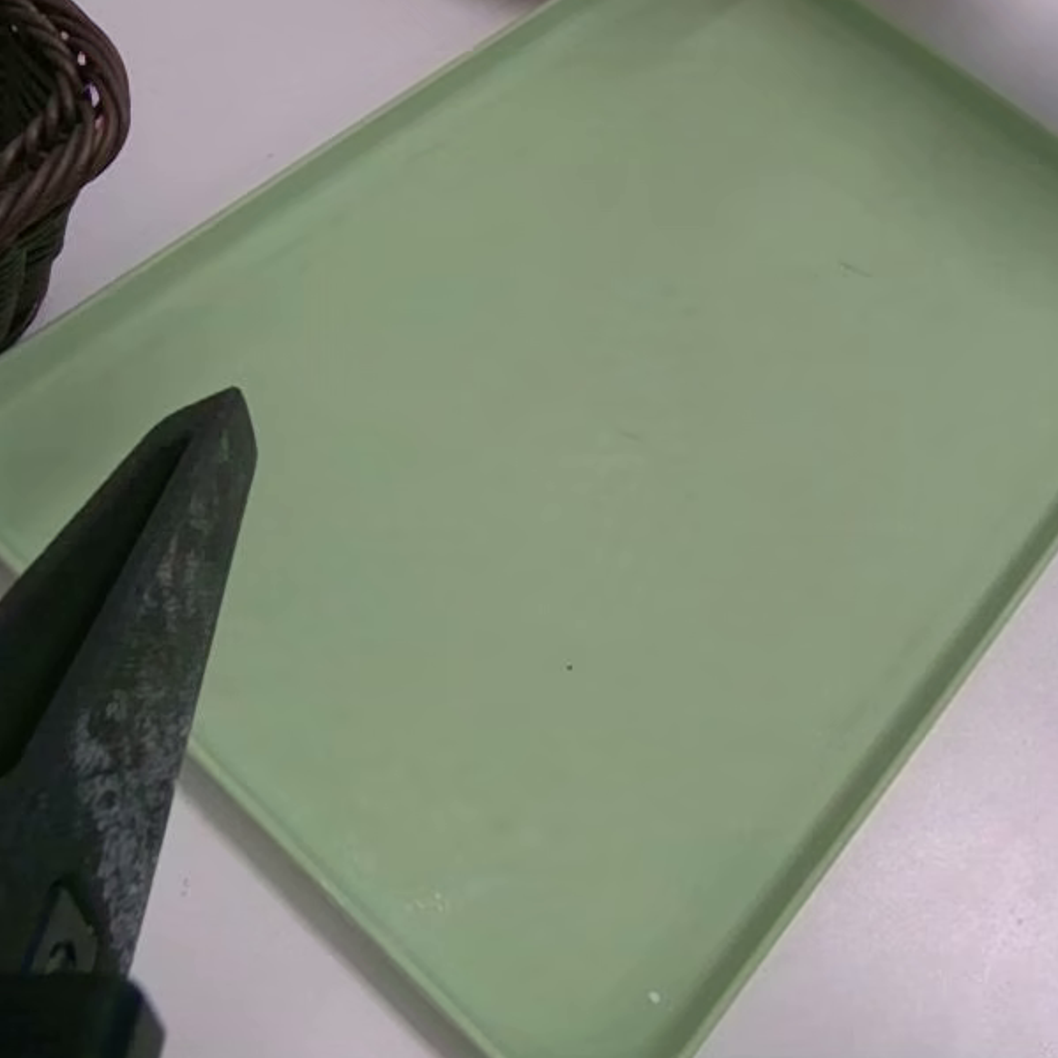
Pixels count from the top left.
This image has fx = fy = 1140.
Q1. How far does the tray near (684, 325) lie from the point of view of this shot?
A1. 0.387 meters

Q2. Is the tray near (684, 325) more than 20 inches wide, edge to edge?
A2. No

